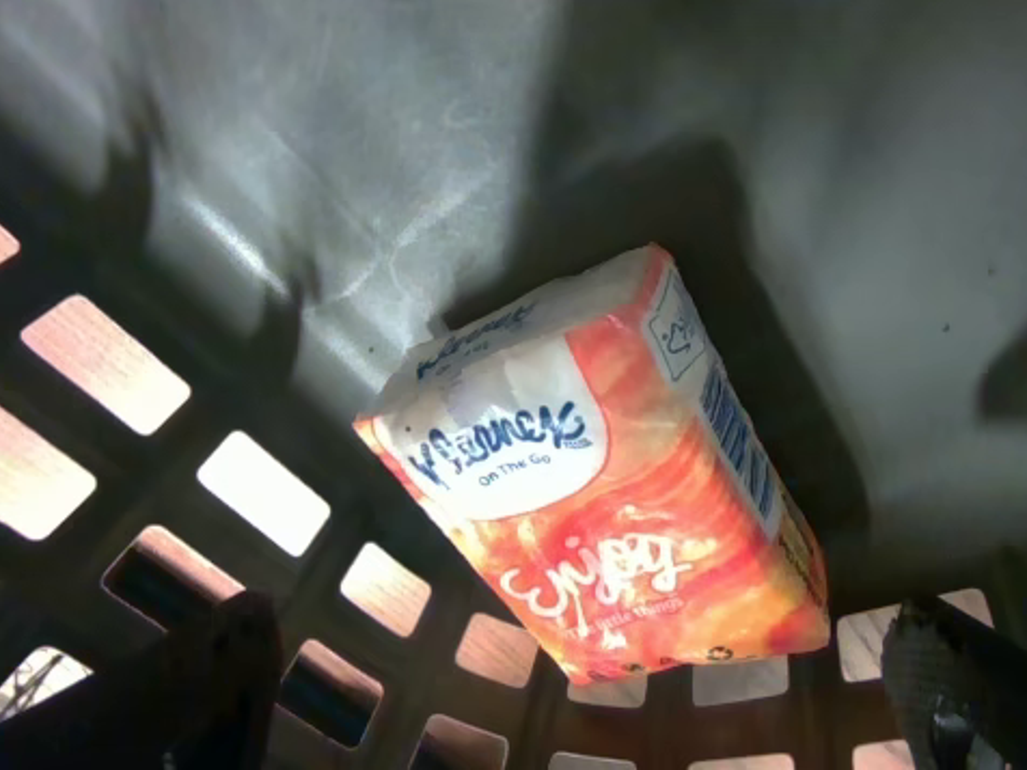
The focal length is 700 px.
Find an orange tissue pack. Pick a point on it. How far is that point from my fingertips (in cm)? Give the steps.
Where the fingertips would meet: at (570, 629), depth ≈ 9.5 cm
Orange tissue pack: at (557, 428), depth ≈ 10.1 cm
Ahead = object depth - fingertip depth = 10.1 - 9.5 = 0.6 cm
Right of the fingertips ≈ -0.2 cm
Down from the fingertips ≈ -2.7 cm
Total distance = √(ahead² + right² + down²) = √(0.6² + (-0.2)² + (-2.7)²) = 2.8 cm
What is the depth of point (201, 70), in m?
0.111
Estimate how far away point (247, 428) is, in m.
0.136
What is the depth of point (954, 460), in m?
0.118
